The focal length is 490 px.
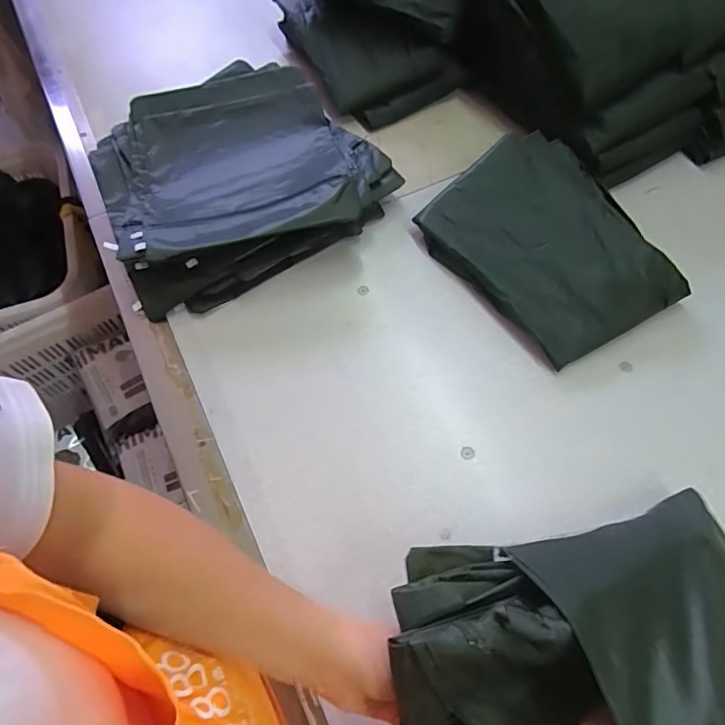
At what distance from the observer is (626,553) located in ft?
1.279

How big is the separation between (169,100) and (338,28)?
0.970ft

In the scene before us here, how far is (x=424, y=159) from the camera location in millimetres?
729

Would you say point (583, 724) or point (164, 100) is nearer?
point (583, 724)

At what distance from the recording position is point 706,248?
66.6 centimetres

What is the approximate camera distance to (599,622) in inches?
12.88

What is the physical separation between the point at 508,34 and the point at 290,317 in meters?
0.532

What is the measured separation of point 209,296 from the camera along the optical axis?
0.609 m

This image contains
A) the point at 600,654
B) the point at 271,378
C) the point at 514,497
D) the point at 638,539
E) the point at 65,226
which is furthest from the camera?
the point at 65,226

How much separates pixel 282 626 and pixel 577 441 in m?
0.357

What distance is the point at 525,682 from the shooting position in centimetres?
36.4

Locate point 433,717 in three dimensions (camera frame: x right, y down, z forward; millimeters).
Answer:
(47, 235, 324)

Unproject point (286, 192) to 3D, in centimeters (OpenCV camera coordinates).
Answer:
(-9.9, -22.2, 64.0)

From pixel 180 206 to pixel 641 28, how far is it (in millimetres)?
655

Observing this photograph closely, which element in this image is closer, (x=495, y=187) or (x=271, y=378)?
(x=271, y=378)

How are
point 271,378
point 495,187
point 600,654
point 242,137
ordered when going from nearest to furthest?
point 600,654, point 271,378, point 495,187, point 242,137

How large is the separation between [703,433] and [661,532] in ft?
0.605

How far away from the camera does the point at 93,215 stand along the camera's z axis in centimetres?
69.7

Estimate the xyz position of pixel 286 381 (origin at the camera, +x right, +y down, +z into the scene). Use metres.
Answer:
(-0.090, 0.022, 0.582)

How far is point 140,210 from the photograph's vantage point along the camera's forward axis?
2.183ft

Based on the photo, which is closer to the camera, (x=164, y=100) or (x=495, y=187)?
(x=495, y=187)

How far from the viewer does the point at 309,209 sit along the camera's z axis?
1.976 feet

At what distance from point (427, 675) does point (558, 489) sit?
264 millimetres
